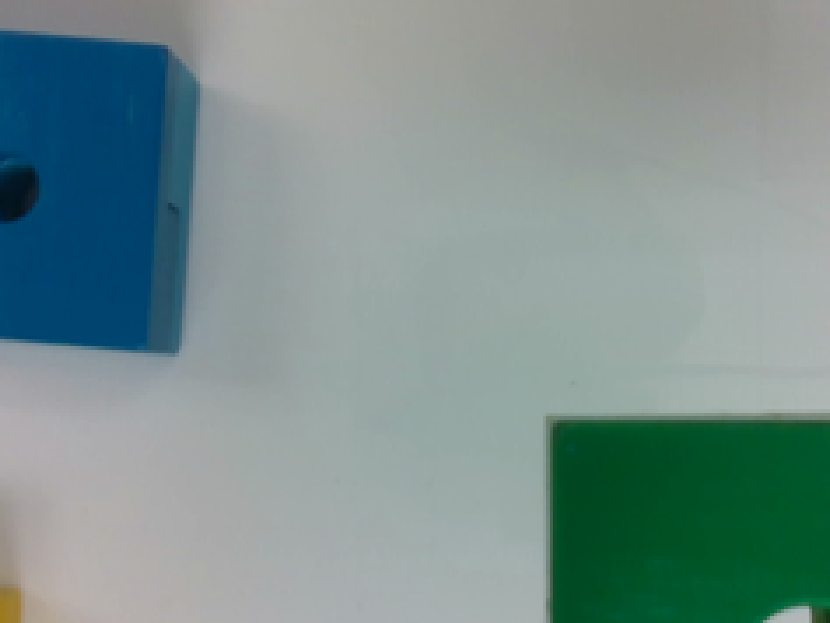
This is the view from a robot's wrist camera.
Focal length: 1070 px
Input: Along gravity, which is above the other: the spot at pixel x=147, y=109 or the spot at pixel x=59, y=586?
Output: spot at pixel x=147, y=109
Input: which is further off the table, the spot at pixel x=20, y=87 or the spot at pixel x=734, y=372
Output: spot at pixel x=20, y=87
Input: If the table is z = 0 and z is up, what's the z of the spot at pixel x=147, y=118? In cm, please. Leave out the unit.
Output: 2.8
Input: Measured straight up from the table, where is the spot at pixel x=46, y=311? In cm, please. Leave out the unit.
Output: 2.9
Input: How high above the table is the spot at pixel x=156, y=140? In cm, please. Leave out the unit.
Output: 2.8
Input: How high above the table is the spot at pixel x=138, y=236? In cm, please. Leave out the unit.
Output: 2.8
